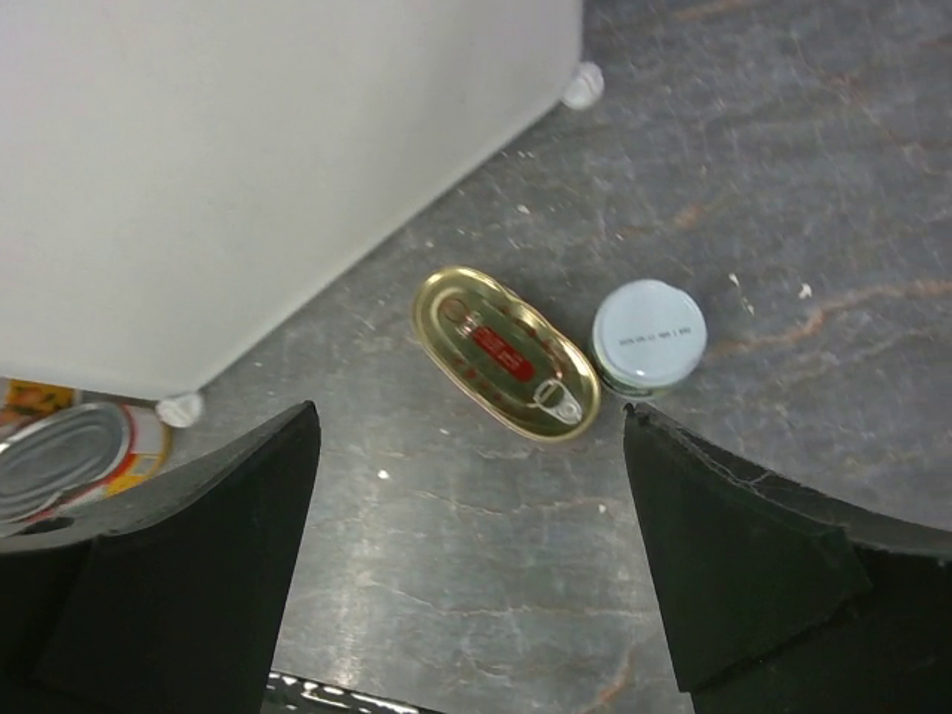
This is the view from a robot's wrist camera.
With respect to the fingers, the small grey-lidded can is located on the right.
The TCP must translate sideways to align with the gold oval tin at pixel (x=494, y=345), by 0.015 m right.
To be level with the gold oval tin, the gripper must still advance 0.171 m.
